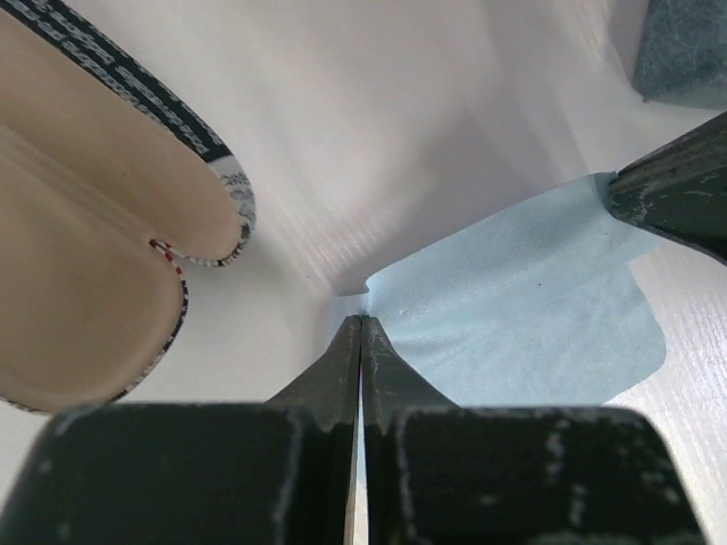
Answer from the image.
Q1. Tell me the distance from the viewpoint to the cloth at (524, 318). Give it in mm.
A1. About 172 millimetres.

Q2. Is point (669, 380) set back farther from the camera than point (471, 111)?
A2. Yes.

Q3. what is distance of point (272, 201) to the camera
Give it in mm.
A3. About 156 millimetres.

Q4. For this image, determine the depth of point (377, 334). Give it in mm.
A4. About 128 millimetres.

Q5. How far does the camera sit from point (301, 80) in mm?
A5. About 147 millimetres.

